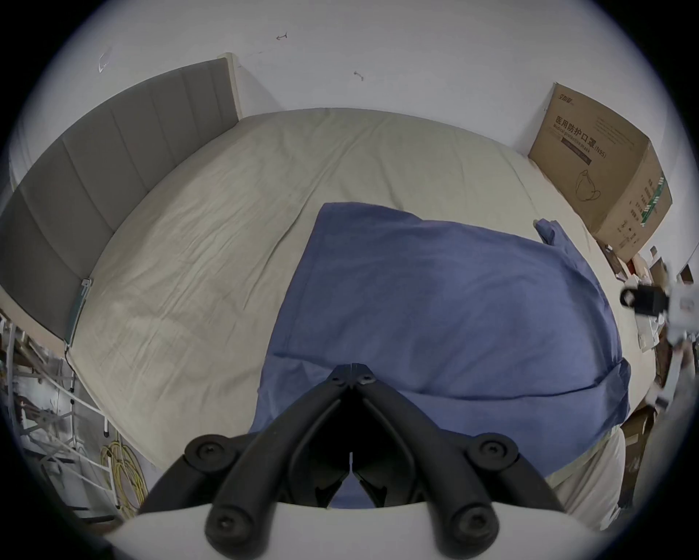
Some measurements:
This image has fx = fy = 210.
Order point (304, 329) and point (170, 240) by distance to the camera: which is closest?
point (304, 329)

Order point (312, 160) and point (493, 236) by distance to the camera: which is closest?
point (493, 236)

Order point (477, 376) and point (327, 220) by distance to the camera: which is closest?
point (477, 376)

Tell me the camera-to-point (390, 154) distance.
16.6 in

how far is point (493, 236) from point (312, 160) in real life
15.1 in

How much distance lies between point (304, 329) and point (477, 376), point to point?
7.4 in

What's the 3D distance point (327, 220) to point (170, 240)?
11.2 in

